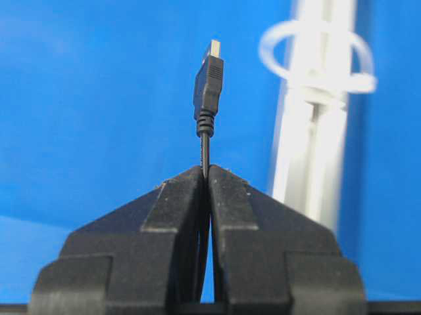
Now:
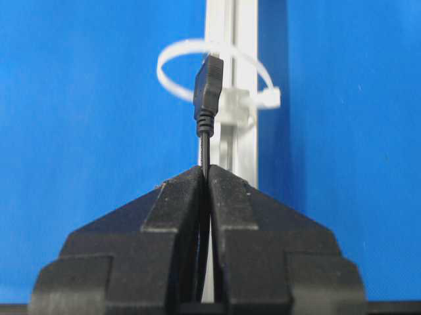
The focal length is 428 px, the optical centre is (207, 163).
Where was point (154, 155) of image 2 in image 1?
[237, 127]
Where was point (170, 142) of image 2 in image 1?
[252, 116]
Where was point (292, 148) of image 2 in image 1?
[372, 133]
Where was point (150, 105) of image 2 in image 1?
[235, 79]
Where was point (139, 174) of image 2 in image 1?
[222, 143]
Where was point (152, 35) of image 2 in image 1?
[240, 13]
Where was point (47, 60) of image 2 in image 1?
[137, 27]
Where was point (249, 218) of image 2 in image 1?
on the gripper
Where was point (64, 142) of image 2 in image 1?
[151, 107]
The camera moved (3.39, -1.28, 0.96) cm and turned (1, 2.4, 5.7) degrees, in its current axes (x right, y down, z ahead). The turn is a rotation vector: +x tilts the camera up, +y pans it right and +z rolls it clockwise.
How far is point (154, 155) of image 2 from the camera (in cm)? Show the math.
Match in image 1: (237, 127)
Lens distortion: small
With the camera's turn undone = (237, 127) rotated by (-1, -2.4, -5.7) degrees = (216, 133)
Shift in x = 216 - 154 = 62 px
Pixels from centre = 216 - 207 = 9 px
Depth = (focal length × move right - pixels from centre × move ahead) / shift = (428 × 3.39 - 9 × 0.96) / 62 = (1450.92 - 8.64) / 62 = 1442.28 / 62 = 23.3 cm
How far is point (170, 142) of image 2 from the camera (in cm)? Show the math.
Match in image 1: (252, 116)
Lens distortion: small
With the camera's turn undone = (252, 116) rotated by (-1, -2.4, -5.7) degrees = (229, 120)
Shift in x = 229 - 170 = 59 px
Pixels from centre = 229 - 207 = 22 px
Depth = (focal length × move right - pixels from centre × move ahead) / shift = (428 × 3.39 - 22 × 0.96) / 59 = (1450.92 - 21.12) / 59 = 1429.8 / 59 = 24.2 cm
